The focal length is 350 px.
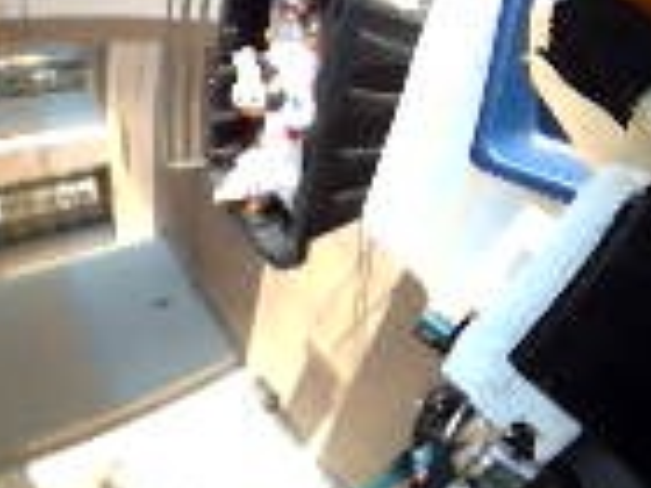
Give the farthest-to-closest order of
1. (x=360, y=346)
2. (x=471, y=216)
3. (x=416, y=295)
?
(x=360, y=346) → (x=416, y=295) → (x=471, y=216)

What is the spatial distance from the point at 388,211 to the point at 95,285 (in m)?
4.266

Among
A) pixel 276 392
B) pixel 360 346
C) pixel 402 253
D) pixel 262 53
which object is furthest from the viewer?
pixel 276 392

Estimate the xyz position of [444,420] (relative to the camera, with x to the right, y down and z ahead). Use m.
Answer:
(0.222, 0.364, 0.663)

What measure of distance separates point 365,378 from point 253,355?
1.468 m

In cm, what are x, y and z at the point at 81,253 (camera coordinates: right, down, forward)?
(-301.2, 23.5, 400.9)

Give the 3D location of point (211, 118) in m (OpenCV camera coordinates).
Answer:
(-0.268, -0.275, 0.764)

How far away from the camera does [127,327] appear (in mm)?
3444

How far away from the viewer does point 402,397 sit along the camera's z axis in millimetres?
1837

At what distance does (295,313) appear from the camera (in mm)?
2369

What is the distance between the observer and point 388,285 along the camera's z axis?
1.640 metres

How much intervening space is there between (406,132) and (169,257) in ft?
14.182

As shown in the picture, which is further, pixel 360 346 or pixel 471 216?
pixel 360 346

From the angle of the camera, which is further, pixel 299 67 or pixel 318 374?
pixel 318 374

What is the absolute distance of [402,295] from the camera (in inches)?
62.81

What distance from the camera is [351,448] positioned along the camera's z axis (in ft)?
8.081

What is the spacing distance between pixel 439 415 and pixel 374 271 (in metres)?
1.035

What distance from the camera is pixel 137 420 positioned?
2.873m

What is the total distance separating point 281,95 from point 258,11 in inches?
7.82

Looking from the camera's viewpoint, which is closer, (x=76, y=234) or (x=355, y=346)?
(x=355, y=346)

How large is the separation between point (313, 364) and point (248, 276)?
0.821m

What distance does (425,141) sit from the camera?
1.171 ft

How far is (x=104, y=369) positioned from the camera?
3.042m
